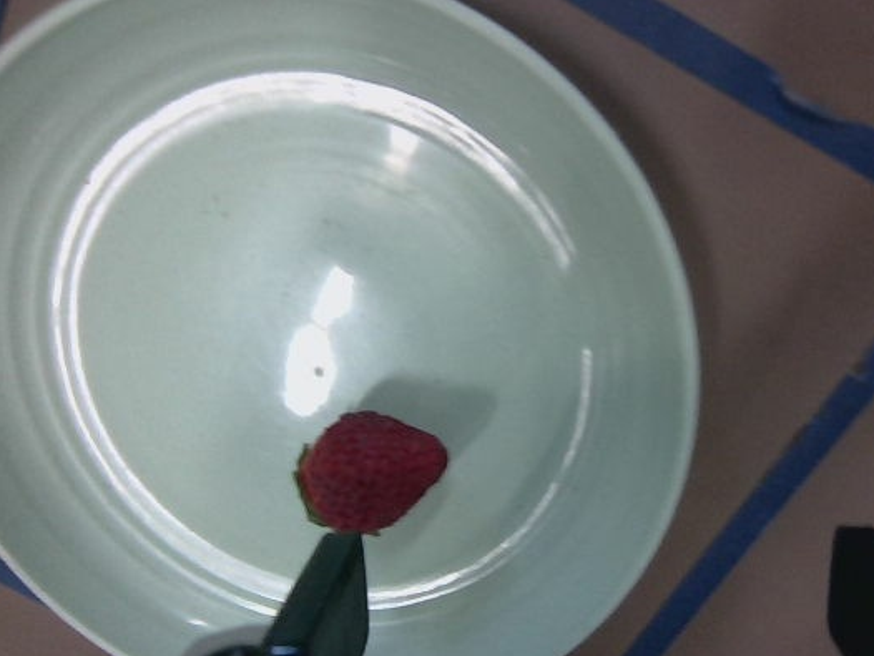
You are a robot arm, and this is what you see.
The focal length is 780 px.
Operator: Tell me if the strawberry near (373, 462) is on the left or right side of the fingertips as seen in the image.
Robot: left
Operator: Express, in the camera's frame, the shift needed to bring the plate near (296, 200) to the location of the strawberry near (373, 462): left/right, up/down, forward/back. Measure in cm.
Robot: right by 1.8 centimeters / down by 6.3 centimeters / back by 0.0 centimeters
